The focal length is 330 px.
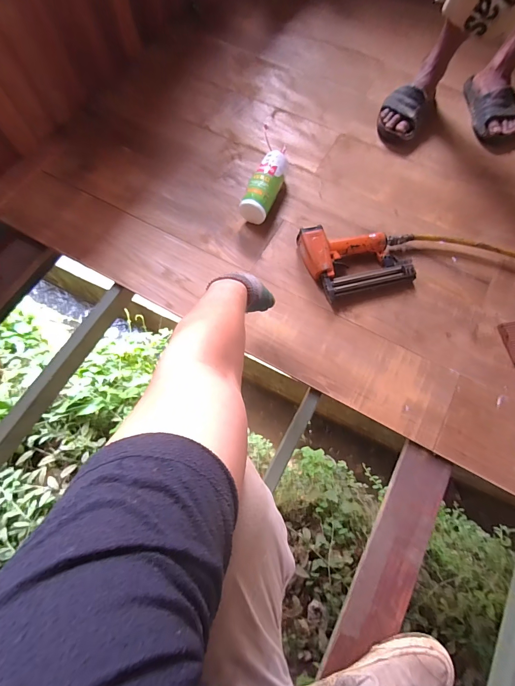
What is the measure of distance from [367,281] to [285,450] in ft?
1.326

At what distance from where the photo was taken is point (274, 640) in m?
0.281

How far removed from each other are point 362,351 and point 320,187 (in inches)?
17.29

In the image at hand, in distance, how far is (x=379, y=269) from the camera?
29.49 inches

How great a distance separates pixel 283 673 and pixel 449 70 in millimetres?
1365

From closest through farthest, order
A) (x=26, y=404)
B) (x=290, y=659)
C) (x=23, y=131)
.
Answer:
(x=26, y=404)
(x=23, y=131)
(x=290, y=659)

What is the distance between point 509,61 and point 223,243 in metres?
0.858

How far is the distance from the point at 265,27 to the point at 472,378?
124.8 centimetres

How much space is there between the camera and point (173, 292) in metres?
0.742

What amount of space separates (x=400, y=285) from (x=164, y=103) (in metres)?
0.812

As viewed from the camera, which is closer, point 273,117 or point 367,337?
point 367,337

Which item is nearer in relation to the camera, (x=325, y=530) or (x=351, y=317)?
(x=351, y=317)

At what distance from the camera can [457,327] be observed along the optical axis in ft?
2.345

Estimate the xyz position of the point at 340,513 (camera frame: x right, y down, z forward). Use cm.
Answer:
(41.7, 85.2, 165.0)

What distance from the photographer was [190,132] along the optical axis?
88.6cm

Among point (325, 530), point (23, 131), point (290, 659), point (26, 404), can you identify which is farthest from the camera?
point (325, 530)

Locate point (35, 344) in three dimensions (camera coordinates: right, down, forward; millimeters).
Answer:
(-1184, 7, 1764)

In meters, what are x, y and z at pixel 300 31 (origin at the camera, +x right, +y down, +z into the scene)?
(0.137, -0.993, 1.053)

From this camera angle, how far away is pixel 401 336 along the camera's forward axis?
70.8cm

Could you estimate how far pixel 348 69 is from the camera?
3.216ft

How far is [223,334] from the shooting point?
1.052 ft

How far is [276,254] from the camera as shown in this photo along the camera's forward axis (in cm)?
77.9
